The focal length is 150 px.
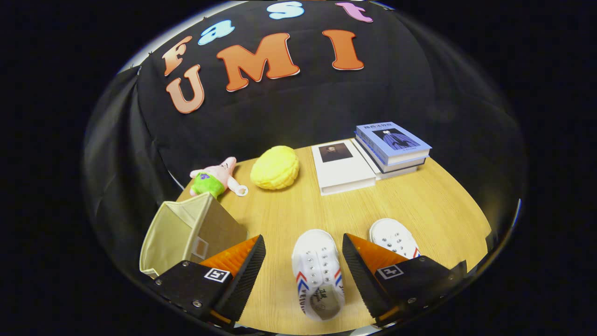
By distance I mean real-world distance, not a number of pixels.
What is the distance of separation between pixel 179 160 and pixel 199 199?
0.947 m

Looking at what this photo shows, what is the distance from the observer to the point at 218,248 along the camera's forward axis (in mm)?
229

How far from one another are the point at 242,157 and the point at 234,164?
0.216 metres

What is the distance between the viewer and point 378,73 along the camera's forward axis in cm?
54.2

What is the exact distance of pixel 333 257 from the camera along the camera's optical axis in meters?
0.225

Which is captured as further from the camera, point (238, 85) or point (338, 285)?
point (238, 85)

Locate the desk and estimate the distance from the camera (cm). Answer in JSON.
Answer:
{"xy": [279, 219], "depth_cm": 39.5}

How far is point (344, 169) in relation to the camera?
1.512 ft

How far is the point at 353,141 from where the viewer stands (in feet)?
2.069

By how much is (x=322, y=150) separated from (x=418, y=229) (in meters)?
0.478

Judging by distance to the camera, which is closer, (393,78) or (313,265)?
(313,265)

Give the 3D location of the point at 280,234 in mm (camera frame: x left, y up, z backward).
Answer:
(55, -170, -347)

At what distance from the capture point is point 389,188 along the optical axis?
1.271ft

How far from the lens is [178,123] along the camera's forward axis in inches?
27.45

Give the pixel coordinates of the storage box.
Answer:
(186, 235)

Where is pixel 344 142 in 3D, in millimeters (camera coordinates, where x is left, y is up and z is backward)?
(-180, 159, -636)

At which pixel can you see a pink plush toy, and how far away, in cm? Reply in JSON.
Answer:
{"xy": [214, 177], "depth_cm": 49.8}

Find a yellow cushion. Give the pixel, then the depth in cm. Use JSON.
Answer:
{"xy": [275, 166], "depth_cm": 45.3}

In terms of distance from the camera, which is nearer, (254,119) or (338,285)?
(338,285)

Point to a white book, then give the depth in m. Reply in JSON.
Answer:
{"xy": [343, 168], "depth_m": 0.468}

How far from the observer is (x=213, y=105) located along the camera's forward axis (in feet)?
2.171

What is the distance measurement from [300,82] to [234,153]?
1.937 ft
